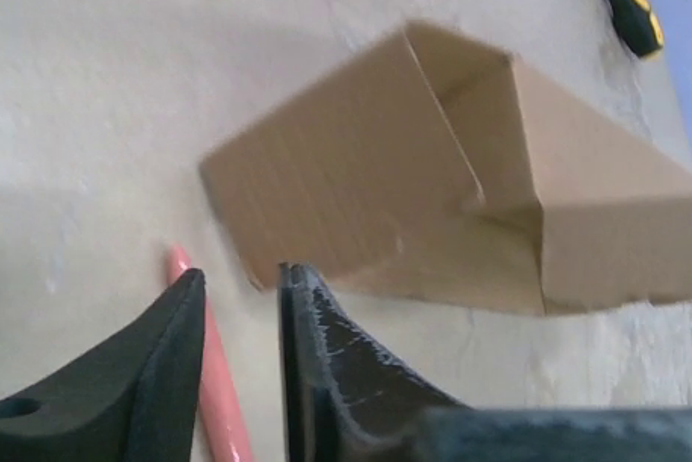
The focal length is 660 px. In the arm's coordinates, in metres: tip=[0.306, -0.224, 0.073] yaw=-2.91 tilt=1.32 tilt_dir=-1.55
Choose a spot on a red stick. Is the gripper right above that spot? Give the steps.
Red stick: pixel (220, 403)
Spot straight below the gripper: (119, 311)
Offset right in the image ≈ 0.033 m
Offset up in the image ≈ -0.024 m
Image right, in the arm's axes = (cos(yaw), sin(yaw)) = (cos(-2.91), sin(-2.91)) = (-0.973, -0.230)
Image up, in the arm's axes = (-sin(yaw), cos(yaw)) = (0.230, -0.973)
Move = offset right × image right + offset up × image up = 0.033 × (-0.973, -0.230) + (-0.024) × (0.230, -0.973) = (-0.038, 0.016) m
Target = tip + move = (0.306, -0.224) + (-0.038, 0.016) = (0.268, -0.208) m
Length of the move = √((-0.038)² + 0.016²) = 0.041 m
Lined up (within 0.02 m)? 0.041 ≥ 0.02, so no
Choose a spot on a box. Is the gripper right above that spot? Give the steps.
Box: pixel (438, 177)
Spot straight below the gripper: (119, 311)
Offset right in the image ≈ 0.039 m
Offset up in the image ≈ 0.027 m
Image right, in the arm's axes = (cos(yaw), sin(yaw)) = (cos(-2.91), sin(-2.91)) = (-0.973, -0.230)
Image up, in the arm's axes = (-sin(yaw), cos(yaw)) = (0.230, -0.973)
Move = offset right × image right + offset up × image up = 0.039 × (-0.973, -0.230) + 0.027 × (0.230, -0.973) = (-0.032, -0.035) m
Target = tip + move = (0.306, -0.224) + (-0.032, -0.035) = (0.274, -0.259) m
Length of the move = √((-0.032)² + (-0.035)²) = 0.047 m
Lined up (within 0.02 m)? 0.047 ≥ 0.02, so no
